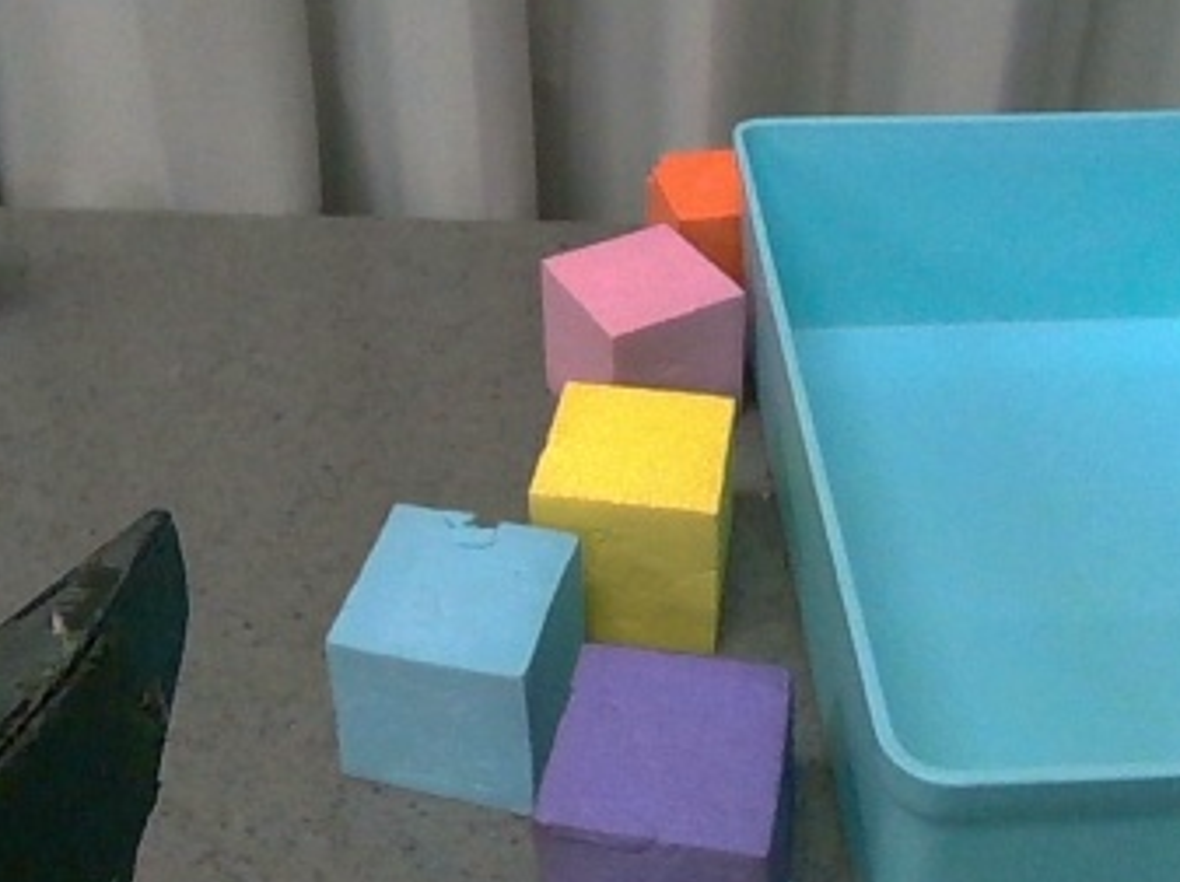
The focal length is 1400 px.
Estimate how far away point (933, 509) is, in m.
0.515
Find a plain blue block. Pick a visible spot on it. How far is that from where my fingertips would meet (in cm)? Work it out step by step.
Where the fingertips would meet: pixel (724, 551), depth ≈ 10.0 cm
Plain blue block: pixel (453, 642), depth ≈ 39.0 cm
Ahead = object depth - fingertip depth = 39.0 - 10.0 = 29.0 cm
Right of the fingertips ≈ -5.3 cm
Down from the fingertips ≈ 9.1 cm
Distance = √(ahead² + right² + down²) = √(29.0² + (-5.3)² + 9.1²) = 30.9 cm
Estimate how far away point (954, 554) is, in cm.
49.5
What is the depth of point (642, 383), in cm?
52.0
